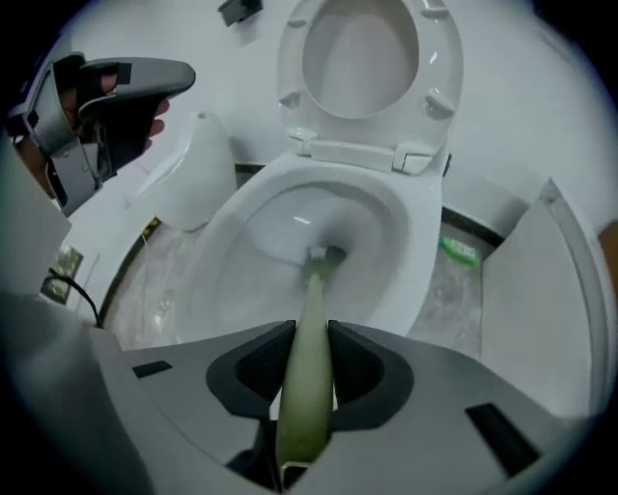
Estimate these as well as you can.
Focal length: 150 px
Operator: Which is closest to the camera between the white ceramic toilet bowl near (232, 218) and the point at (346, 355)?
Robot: The point at (346, 355)
